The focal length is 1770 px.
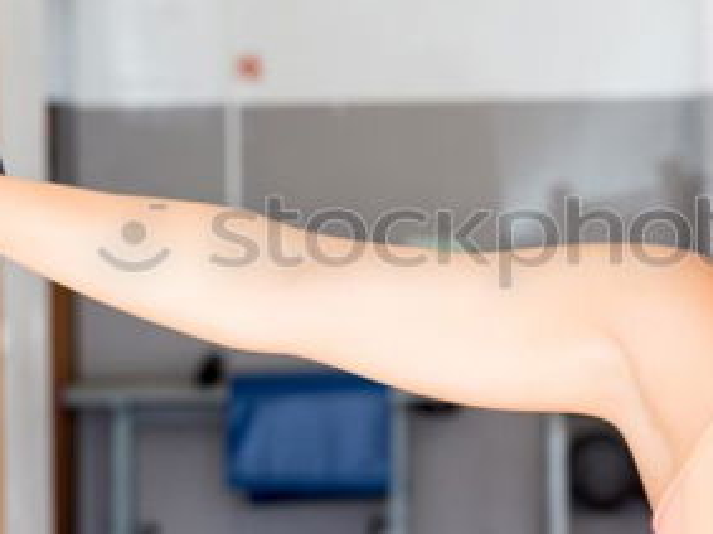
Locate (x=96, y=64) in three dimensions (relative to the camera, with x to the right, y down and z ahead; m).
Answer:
(-0.83, -0.65, 5.76)

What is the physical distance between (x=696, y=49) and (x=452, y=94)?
804 mm

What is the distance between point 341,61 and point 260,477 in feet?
4.60

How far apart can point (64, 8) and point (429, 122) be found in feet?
4.02

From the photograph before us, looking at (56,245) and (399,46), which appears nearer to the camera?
(56,245)

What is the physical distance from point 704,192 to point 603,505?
3.41 feet

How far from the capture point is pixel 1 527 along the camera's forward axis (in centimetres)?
424

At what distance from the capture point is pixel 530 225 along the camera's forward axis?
5669 mm

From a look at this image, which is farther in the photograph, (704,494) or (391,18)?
(391,18)

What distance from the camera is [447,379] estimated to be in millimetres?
830

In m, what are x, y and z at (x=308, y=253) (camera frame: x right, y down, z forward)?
(-0.02, -0.01, 0.83)

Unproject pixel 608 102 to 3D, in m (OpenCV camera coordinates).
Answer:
(0.82, -0.54, 5.70)

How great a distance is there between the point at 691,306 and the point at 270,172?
491 cm

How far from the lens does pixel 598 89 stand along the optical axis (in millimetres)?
5703

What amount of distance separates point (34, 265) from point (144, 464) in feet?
16.8

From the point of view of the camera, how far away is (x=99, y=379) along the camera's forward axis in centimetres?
579

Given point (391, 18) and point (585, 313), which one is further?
point (391, 18)

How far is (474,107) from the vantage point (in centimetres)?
574

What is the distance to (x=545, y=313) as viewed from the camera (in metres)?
0.85

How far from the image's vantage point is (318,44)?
573cm

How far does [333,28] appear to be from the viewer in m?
5.73
